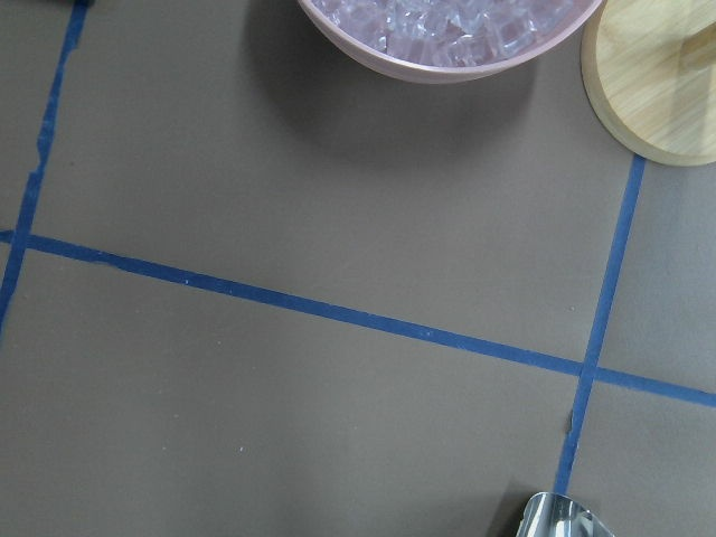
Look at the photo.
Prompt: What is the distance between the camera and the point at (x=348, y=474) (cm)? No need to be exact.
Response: 36 centimetres

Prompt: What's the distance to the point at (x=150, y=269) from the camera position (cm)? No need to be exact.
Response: 35 centimetres

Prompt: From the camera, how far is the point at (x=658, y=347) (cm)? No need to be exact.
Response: 37 centimetres

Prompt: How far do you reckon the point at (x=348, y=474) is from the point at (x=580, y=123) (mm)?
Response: 298 millimetres

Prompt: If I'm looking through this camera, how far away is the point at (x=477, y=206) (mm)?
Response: 365 millimetres

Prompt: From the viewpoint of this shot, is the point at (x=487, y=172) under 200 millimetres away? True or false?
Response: false

